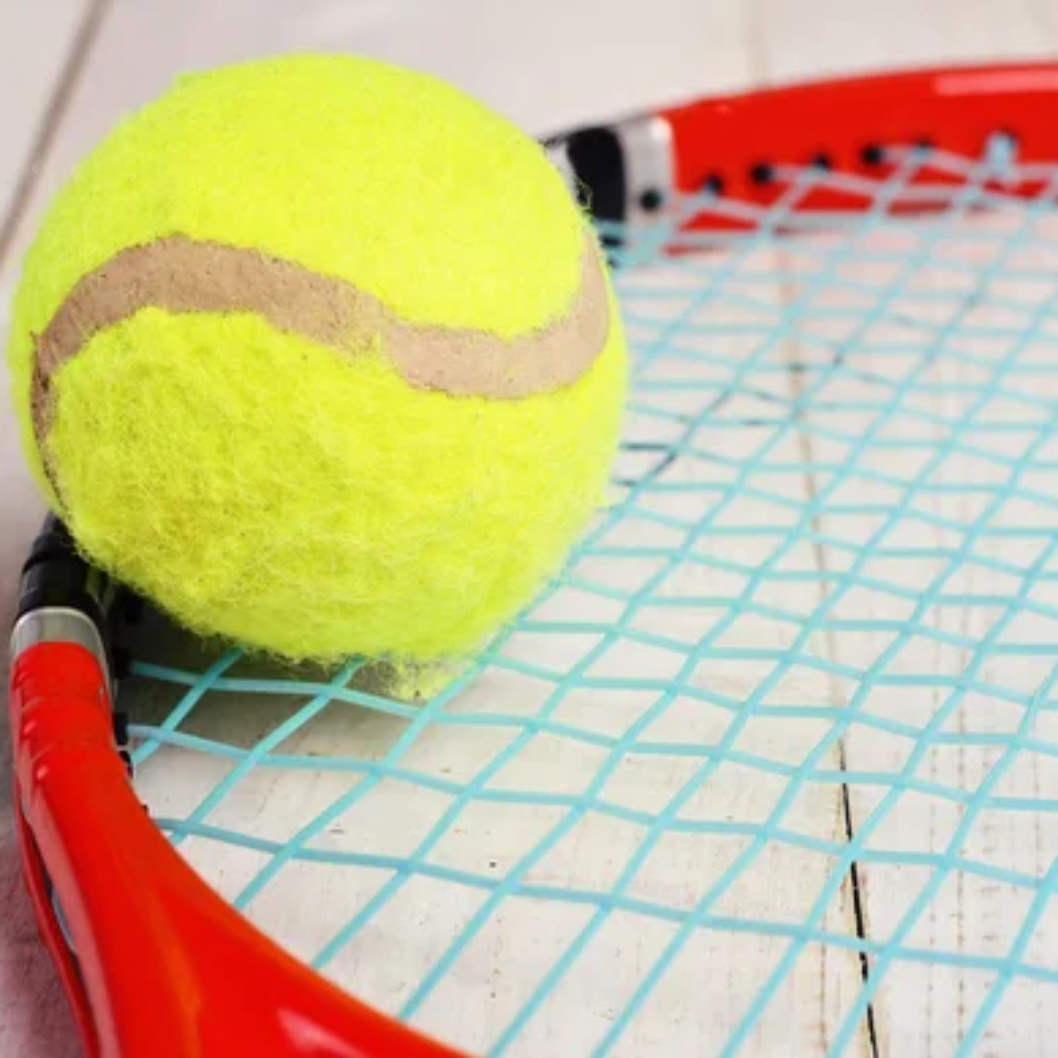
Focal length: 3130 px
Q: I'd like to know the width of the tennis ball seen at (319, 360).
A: The real width of the tennis ball seen at (319, 360) is roughly 6.7 cm.
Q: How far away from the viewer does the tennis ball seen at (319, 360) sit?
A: In this image, the depth of the tennis ball seen at (319, 360) is roughly 32.7 cm.
